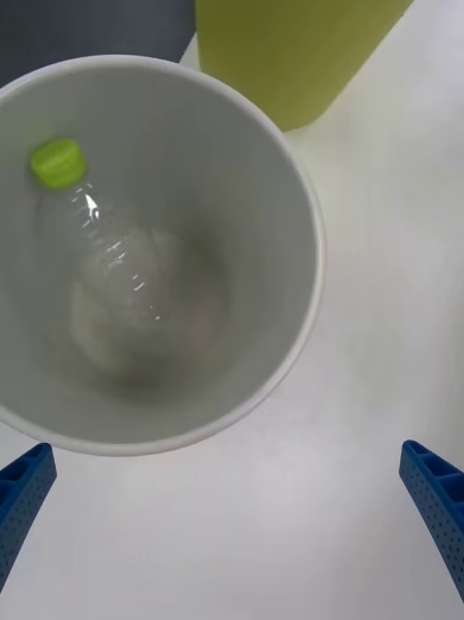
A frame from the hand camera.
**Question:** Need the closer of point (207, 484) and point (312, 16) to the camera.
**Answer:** point (312, 16)

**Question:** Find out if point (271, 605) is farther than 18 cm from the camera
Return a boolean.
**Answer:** true

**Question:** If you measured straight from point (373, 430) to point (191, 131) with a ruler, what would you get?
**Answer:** approximately 34.0 cm

